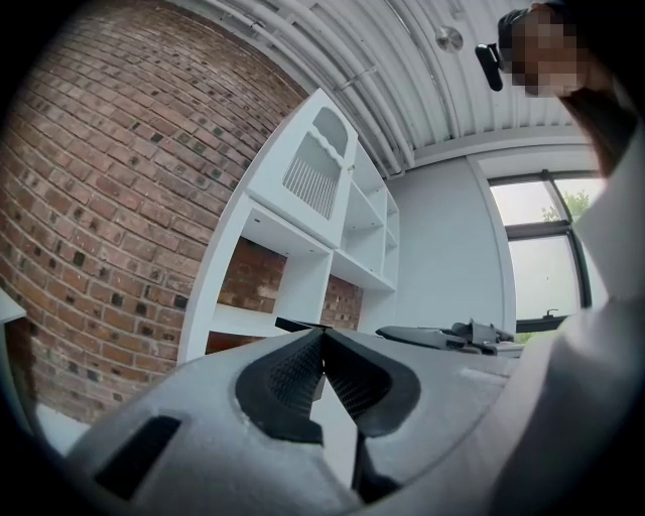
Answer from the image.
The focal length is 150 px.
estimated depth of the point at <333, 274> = 80.8 centimeters
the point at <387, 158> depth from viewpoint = 127.0 centimeters
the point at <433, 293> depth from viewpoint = 99.8 centimeters
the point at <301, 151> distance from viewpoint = 37.7 centimeters
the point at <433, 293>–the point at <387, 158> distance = 128.6 centimeters
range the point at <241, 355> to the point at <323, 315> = 83.5 centimeters
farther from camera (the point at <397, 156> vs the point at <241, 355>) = the point at <397, 156>
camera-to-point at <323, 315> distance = 84.5 centimeters
